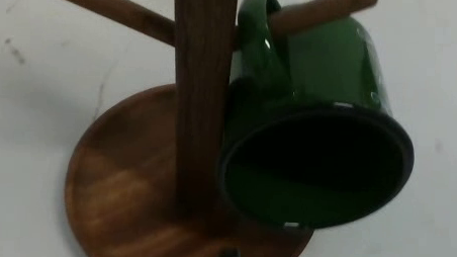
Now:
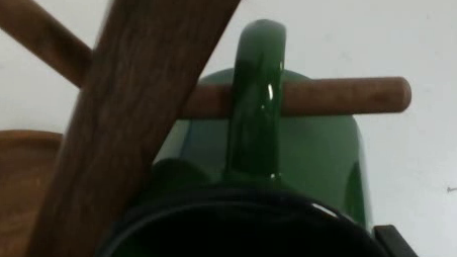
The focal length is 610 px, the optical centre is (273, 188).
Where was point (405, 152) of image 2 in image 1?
[455, 3]
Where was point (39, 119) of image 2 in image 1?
[157, 74]
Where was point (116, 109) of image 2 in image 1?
[196, 55]
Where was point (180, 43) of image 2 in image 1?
[216, 4]
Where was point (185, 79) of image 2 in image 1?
[226, 26]
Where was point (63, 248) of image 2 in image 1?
[197, 153]
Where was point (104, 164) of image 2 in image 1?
[201, 91]
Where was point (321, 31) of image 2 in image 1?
out of view
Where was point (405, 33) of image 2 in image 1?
out of view
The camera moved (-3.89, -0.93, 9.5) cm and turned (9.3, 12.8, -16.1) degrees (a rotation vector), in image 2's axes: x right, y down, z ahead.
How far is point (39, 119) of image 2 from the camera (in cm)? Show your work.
In image 1: (157, 74)
Lens distortion: small
With the camera's turn undone = (157, 74) rotated by (-9.3, -12.8, 16.1) degrees = (38, 121)
Parallax in y = 121 − 119 = 2 px, too small to triangulate
Estimated depth ≈ 29.7 cm
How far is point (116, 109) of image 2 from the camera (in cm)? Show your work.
In image 1: (196, 55)
Lens distortion: small
With the camera's turn undone = (196, 55) rotated by (-9.3, -12.8, 16.1) degrees = (84, 115)
Parallax in x = 84 − 116 = -32 px
Pixels from centre = 84 − 273 = -189 px
Depth = (focal length × move right − pixels from centre × move ahead) ÷ parallax = (610 × (-3.89) − (-189) × 9.5) ÷ (-32) = (-2372.9 − (-1795.5)) ÷ (-32) = -577.4 ÷ (-32) = 18.0 cm
